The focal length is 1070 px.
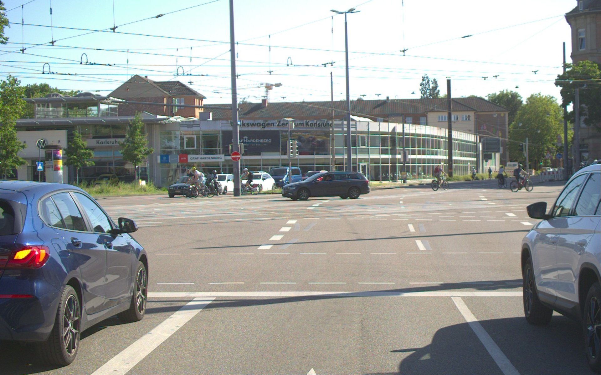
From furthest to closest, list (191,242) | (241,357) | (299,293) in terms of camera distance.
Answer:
(191,242) > (299,293) > (241,357)

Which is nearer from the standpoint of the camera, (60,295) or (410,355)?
(60,295)

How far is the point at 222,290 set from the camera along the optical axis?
14302 mm

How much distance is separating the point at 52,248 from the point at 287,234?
18.8 meters

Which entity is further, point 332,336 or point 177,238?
point 177,238

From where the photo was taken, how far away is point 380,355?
9219mm

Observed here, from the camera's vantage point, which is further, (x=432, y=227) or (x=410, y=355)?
(x=432, y=227)

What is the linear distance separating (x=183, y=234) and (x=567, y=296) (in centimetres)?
1792

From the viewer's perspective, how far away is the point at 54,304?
7.81 meters

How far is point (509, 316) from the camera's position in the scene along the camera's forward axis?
39.0ft

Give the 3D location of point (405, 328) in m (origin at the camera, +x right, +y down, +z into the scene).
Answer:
(1.08, 1.46, 10.84)

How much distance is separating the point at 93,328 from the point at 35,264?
88.6 inches

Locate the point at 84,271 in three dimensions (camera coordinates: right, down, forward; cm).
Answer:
(-168, 69, 845)

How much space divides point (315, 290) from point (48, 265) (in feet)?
21.5

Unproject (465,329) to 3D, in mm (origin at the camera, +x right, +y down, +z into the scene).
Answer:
(1672, 1455, 10761)

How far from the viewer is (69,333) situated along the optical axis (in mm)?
8152

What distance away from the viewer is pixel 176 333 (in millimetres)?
10298

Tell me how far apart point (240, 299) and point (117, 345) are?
3.59 m

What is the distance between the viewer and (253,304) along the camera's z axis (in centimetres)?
1262

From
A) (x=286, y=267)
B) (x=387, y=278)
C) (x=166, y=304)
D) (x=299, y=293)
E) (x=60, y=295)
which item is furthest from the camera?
(x=286, y=267)

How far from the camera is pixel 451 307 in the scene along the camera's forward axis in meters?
12.6

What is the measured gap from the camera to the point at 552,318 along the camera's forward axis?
10682 millimetres

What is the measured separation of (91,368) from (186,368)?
2.51 feet
